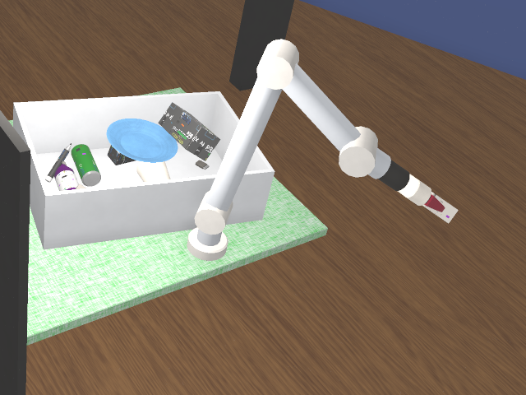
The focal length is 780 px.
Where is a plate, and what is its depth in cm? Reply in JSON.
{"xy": [141, 140], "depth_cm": 212.0}
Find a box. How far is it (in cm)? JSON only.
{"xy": [189, 132], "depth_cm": 204.9}
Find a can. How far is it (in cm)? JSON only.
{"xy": [85, 164], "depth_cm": 210.8}
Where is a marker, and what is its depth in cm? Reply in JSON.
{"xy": [57, 163], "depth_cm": 209.0}
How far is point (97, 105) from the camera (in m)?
2.17
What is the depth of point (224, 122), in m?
2.29
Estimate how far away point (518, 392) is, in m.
3.04
